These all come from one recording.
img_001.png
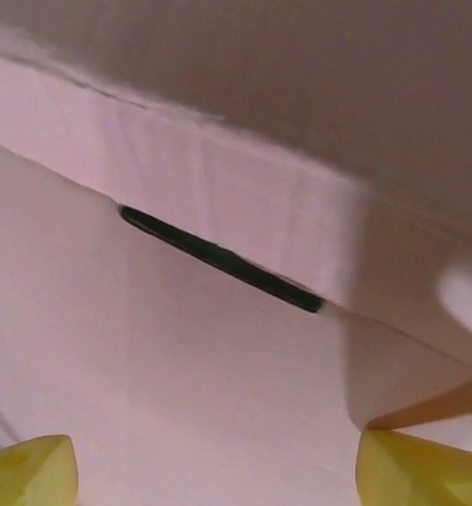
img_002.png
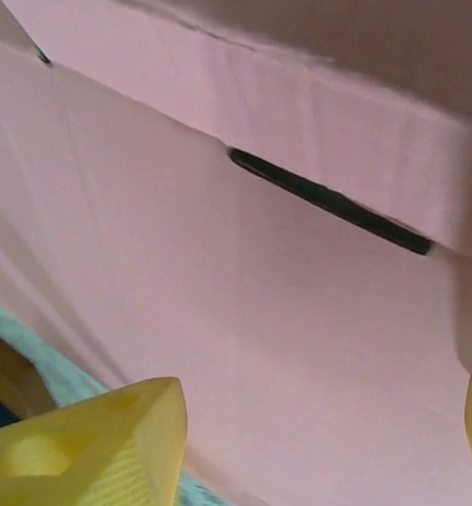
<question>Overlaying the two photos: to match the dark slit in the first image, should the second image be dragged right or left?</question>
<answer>Left</answer>
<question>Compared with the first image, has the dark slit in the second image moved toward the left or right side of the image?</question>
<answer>Right</answer>
